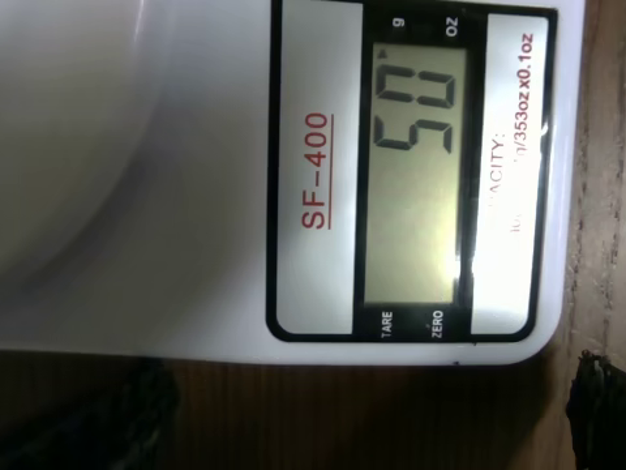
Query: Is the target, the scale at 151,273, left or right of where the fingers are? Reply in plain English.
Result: I'd say left.
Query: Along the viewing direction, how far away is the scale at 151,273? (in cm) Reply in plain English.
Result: It's 8.7 cm away.
